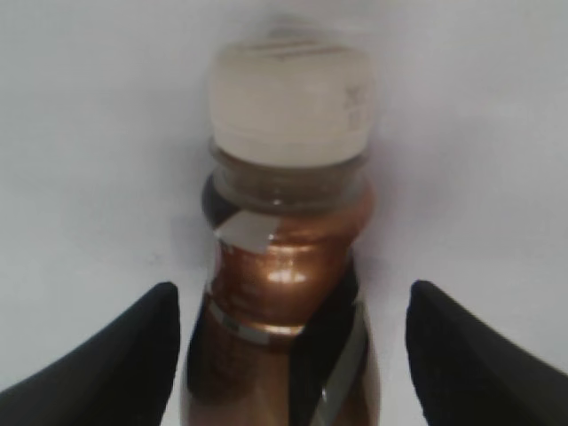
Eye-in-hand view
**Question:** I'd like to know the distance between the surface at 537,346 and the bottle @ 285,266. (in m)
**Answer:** 0.113 m

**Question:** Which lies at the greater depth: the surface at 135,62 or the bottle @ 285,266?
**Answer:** the surface at 135,62

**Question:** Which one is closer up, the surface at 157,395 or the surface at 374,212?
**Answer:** the surface at 157,395

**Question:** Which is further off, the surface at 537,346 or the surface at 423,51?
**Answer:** the surface at 537,346

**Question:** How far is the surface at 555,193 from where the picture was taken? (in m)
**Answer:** 0.120 m

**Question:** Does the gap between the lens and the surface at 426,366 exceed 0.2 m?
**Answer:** no

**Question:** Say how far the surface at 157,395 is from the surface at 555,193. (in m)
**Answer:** 0.115 m

